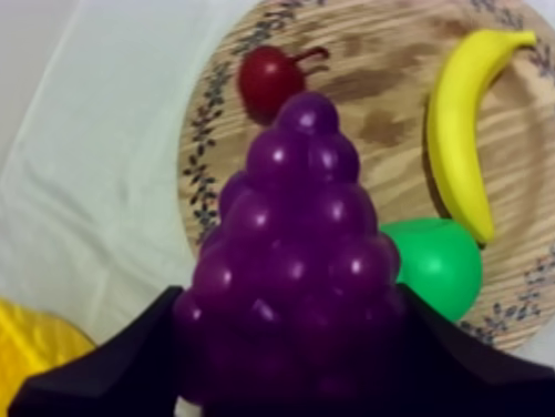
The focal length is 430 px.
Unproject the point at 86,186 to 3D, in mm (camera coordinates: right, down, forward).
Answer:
(-185, -21, 387)

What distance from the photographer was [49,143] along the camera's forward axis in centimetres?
41.4

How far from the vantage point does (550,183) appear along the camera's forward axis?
0.25 m

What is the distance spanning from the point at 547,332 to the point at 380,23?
10.35 inches

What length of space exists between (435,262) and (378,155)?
4.15 inches

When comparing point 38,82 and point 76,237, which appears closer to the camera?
point 76,237

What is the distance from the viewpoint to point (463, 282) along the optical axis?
0.22 m

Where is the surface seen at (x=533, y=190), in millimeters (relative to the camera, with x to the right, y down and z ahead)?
(178, -13, 259)

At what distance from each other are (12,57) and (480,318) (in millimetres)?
522

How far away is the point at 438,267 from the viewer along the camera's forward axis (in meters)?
0.22

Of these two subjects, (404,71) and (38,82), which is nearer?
(404,71)

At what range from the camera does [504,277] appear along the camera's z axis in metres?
0.26

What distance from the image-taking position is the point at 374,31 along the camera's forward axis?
1.022 feet

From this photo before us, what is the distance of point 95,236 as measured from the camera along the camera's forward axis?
0.38 meters

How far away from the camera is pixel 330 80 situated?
0.32 m

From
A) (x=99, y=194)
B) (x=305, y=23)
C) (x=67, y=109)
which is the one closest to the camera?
(x=305, y=23)

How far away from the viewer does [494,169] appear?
0.27 m

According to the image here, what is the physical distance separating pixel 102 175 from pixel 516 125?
35.7cm

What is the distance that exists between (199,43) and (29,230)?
0.873ft

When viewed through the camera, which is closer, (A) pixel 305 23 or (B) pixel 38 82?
(A) pixel 305 23

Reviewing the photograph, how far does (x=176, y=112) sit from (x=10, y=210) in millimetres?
240

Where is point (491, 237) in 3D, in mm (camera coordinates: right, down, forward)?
(137, 19, 249)

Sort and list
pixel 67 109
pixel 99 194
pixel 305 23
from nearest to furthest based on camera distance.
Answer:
pixel 305 23 < pixel 99 194 < pixel 67 109
